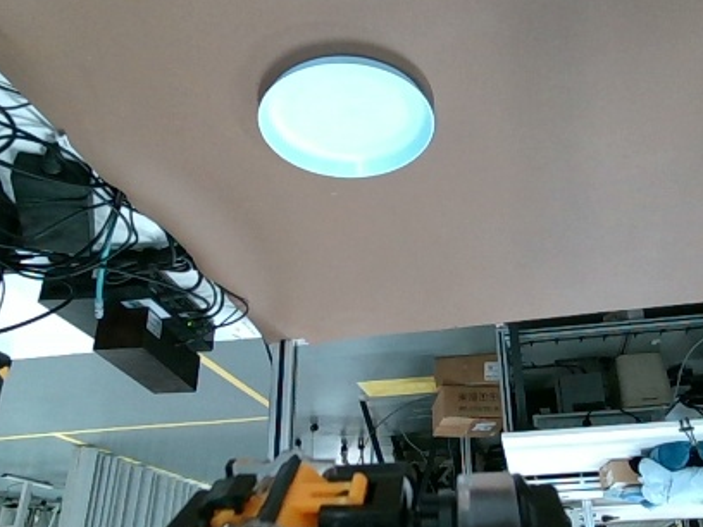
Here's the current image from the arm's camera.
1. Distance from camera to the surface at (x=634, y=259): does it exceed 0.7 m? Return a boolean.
true
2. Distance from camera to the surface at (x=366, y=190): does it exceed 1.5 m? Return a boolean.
false
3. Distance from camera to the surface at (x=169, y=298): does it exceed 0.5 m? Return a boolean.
true
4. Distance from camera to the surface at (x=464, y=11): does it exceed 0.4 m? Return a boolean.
true
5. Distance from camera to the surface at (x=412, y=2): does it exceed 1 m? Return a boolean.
false
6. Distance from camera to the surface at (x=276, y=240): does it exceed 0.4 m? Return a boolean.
true
